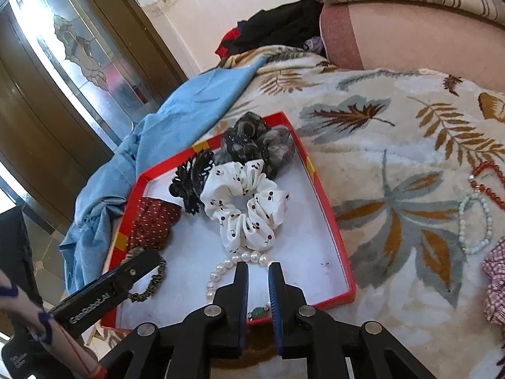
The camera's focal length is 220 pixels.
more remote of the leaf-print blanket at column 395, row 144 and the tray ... leaf-print blanket
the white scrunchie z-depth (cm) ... 19
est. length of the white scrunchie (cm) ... 9
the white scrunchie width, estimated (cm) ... 6
